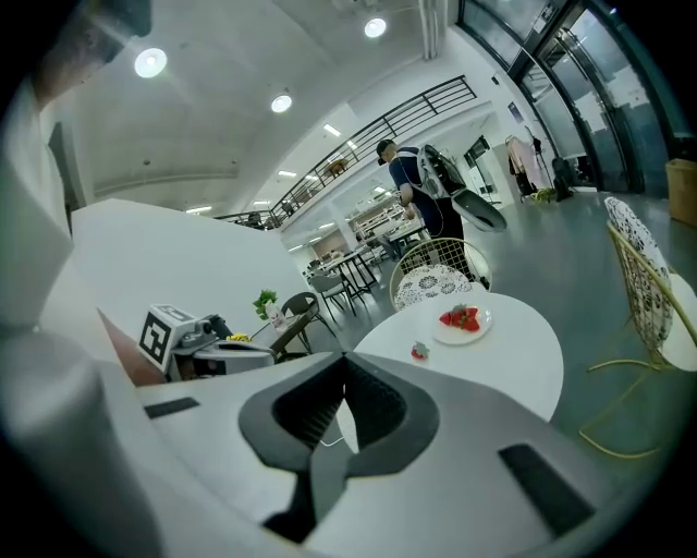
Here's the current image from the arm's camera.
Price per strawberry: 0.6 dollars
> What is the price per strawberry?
0.6 dollars
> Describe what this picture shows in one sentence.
A wide-angle view past an open gripper shows a round white table with a plate of strawberries in a large indoor space, with chairs around and a person standing in the background.
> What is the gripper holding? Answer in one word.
Nothing
> Between point x=369, y=178 and the strawberry at x=419, y=352, what's the distance?
4.84 metres
> Report the depth value at the strawberry at x=419, y=352.
0.32 metres
